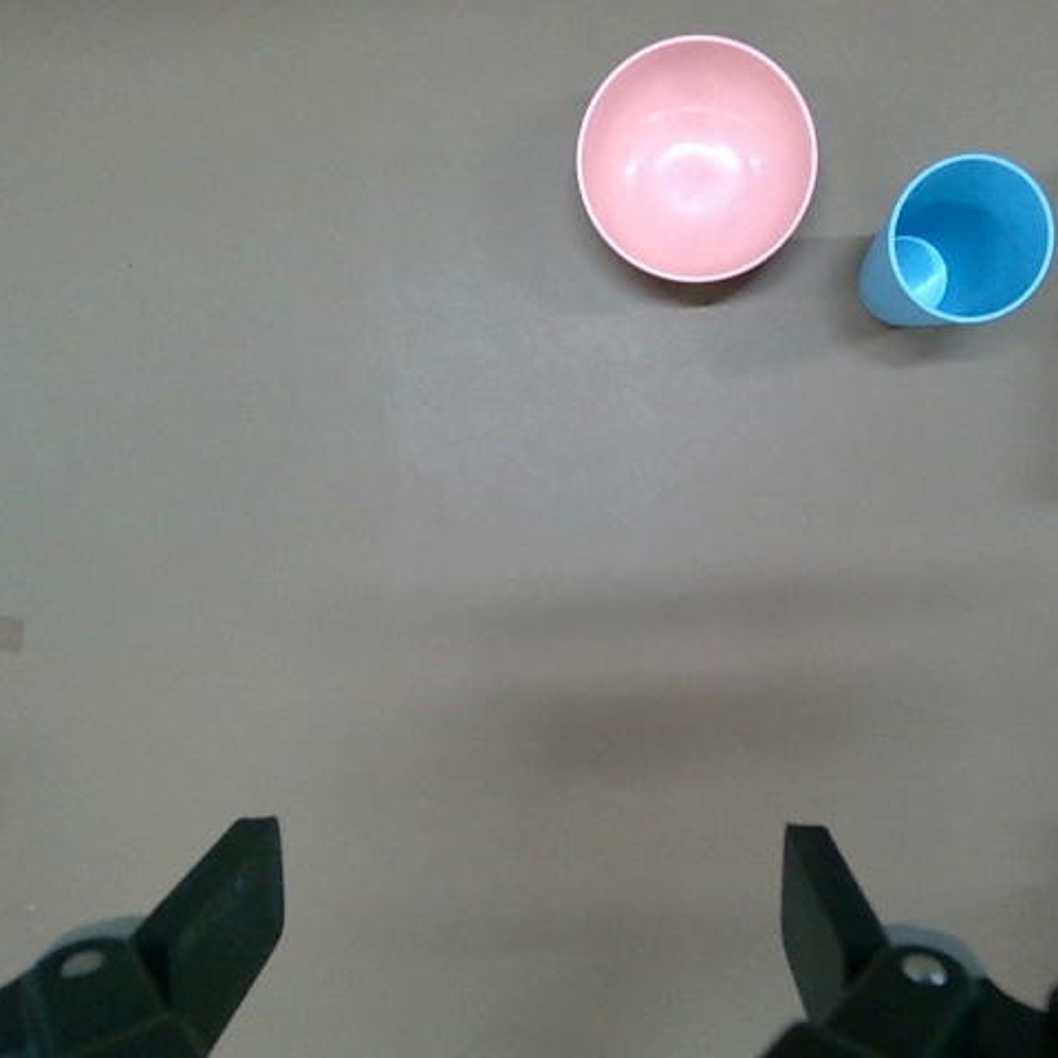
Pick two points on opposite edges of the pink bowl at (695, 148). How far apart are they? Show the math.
True span ≈ 13.6 cm
Opposite edges: (578, 158), (816, 158)
Apparent span = 816 − 578 = 238 px
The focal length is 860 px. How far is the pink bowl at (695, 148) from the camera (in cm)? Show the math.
Depth = focal length × true span ÷ apparent span = 860 × 13.6 ÷ 238 = 49.1 cm
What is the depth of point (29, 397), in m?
0.555
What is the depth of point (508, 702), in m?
0.565
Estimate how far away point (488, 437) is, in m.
0.549
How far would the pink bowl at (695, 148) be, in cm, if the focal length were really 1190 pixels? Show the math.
Depth = focal length × true span ÷ apparent span = 1190 × 13.6 ÷ 238 = 68.0 cm
